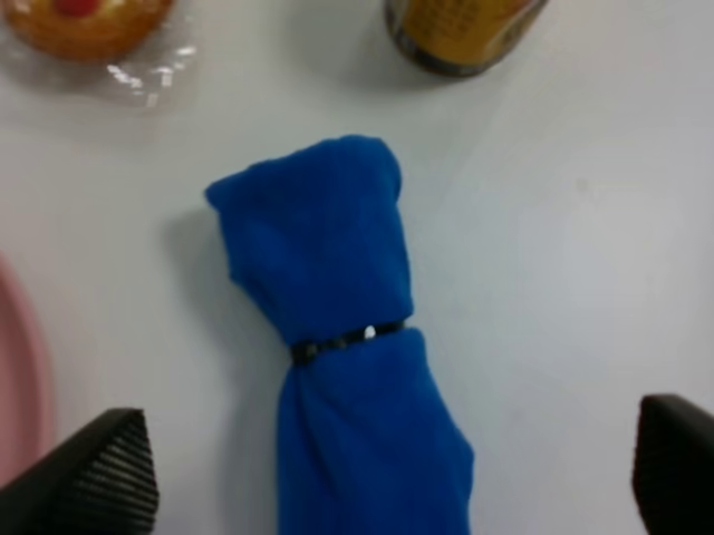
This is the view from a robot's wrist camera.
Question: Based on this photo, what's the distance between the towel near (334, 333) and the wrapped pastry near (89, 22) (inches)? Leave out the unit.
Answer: 5.4

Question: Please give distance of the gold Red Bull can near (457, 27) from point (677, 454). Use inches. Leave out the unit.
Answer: 6.9

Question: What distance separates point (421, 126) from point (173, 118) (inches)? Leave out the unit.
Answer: 3.7

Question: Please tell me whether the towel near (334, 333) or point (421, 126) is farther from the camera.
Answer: point (421, 126)

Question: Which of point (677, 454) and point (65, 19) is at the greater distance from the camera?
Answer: point (65, 19)

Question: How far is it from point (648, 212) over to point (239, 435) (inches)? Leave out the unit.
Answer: 6.9

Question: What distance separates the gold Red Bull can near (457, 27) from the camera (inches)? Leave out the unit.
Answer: 9.3

